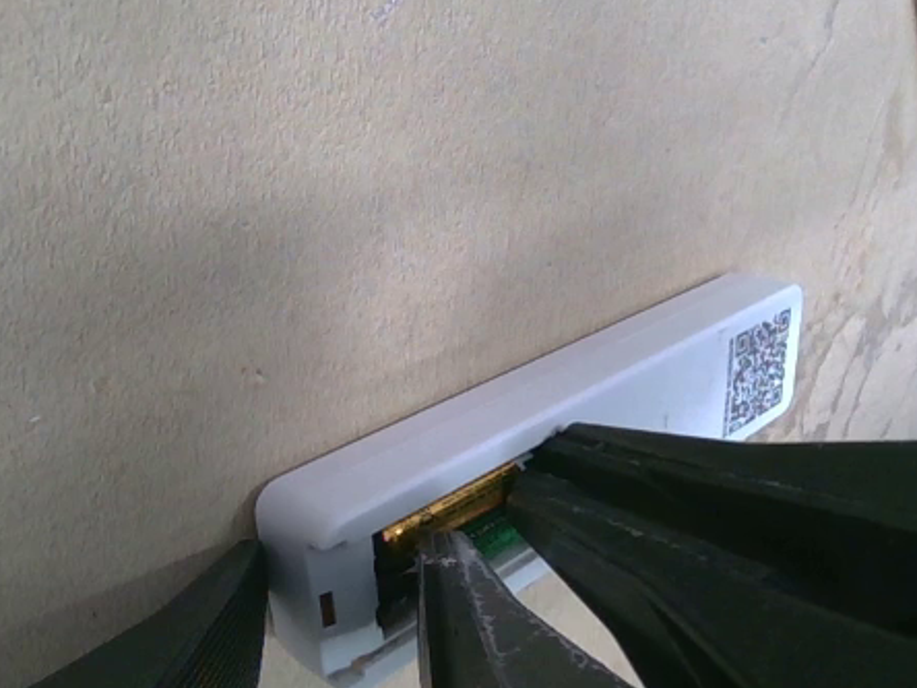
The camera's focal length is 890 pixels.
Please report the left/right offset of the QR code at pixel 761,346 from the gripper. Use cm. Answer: From here, 9cm right.
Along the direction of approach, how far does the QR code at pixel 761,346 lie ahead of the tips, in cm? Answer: Something like 7cm.
